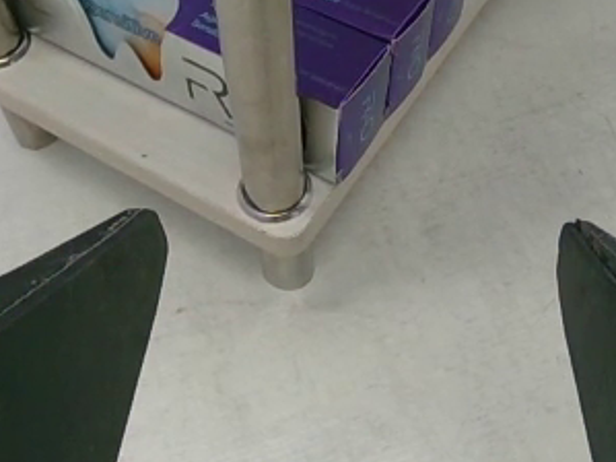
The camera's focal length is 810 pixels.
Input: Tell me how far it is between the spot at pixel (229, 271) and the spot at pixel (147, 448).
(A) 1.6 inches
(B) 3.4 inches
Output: (B)
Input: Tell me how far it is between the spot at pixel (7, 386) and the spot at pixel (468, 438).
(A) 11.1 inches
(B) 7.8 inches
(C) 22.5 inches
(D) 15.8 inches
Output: (A)
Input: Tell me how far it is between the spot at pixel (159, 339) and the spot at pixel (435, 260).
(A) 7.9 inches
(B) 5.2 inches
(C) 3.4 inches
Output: (B)
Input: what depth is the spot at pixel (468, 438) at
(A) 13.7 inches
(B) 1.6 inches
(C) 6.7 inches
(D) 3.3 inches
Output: (A)
